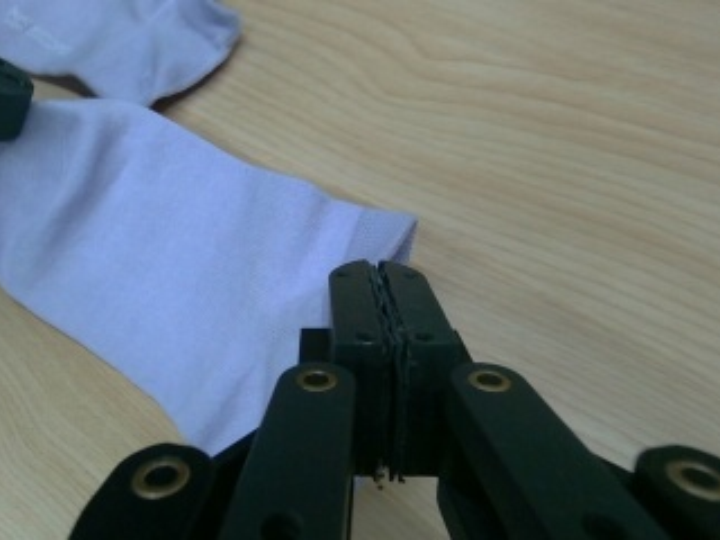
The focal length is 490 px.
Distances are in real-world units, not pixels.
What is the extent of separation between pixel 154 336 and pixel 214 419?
4.1cm

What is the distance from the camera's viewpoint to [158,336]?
150 mm

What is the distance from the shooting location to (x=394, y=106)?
19.2cm

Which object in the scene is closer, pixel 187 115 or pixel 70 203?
pixel 70 203

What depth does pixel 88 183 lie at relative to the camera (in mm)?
166

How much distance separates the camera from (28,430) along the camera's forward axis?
0.481 ft

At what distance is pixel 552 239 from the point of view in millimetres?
159

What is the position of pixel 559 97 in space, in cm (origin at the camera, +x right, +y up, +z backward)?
(7.4, 6.4, -18.5)

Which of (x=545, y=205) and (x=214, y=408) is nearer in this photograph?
(x=214, y=408)

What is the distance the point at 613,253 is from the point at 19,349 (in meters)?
0.198

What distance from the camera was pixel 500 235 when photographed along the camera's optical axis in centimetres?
16.2

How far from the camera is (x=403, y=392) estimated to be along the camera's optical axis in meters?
0.077

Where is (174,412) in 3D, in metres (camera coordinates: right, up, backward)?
(-0.053, -0.041, -0.136)

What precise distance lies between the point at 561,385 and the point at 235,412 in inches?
3.51

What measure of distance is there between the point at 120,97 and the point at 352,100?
99mm

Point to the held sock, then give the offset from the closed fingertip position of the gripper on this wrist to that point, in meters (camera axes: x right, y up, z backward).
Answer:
(158, 259), offset (-0.070, 0.010, -0.048)

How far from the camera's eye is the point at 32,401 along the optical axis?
15.1cm

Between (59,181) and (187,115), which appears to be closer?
(59,181)
